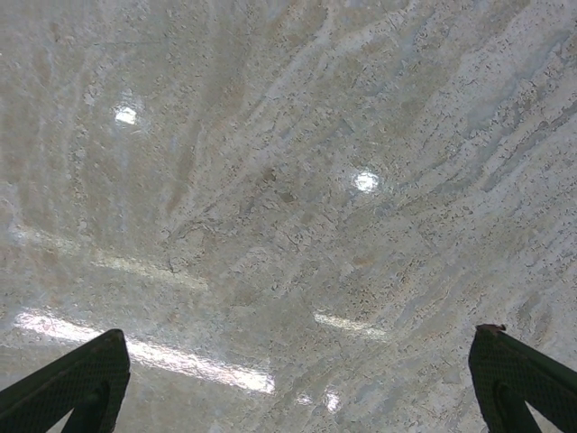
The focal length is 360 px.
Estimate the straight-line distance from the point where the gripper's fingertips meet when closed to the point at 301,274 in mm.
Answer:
77

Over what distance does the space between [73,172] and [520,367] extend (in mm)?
185

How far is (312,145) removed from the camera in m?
0.17

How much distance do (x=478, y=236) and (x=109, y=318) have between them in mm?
184

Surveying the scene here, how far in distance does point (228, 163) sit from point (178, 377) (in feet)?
0.35

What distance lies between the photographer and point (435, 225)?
171 millimetres

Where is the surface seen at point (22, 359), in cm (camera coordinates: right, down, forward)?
(-13.3, 7.0, 17.3)

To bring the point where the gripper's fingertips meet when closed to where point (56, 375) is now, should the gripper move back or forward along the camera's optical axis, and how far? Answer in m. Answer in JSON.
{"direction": "back", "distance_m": 0.027}

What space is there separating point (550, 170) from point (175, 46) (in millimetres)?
188

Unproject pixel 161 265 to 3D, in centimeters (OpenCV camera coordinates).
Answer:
(-6.3, 2.3, 17.0)

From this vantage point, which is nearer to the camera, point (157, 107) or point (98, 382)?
point (98, 382)

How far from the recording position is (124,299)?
171mm

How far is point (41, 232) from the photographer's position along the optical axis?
168 mm

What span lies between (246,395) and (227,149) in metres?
0.12

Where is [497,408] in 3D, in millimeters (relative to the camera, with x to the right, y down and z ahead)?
(48, 44, 82)

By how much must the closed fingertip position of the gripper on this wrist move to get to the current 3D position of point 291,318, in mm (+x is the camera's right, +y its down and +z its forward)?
(-2, 15, 78)

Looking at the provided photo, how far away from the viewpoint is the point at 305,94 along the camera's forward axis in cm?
16.5

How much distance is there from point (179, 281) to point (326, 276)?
0.07 metres

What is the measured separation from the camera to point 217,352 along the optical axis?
0.17 meters

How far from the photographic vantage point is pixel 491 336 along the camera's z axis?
8.4 cm

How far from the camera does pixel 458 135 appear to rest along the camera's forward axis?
168mm

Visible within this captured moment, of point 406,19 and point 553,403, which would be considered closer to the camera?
point 553,403

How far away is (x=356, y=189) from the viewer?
0.17 m

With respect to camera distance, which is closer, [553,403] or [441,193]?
[553,403]

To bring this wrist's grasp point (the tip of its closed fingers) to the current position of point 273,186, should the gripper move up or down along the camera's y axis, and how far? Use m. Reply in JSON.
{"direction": "up", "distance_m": 0.050}
